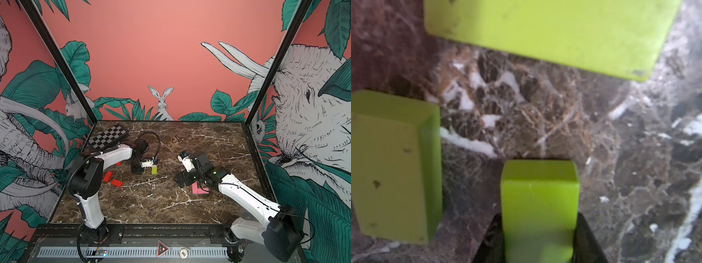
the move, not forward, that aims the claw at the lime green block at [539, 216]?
left by 0mm, then up by 19mm

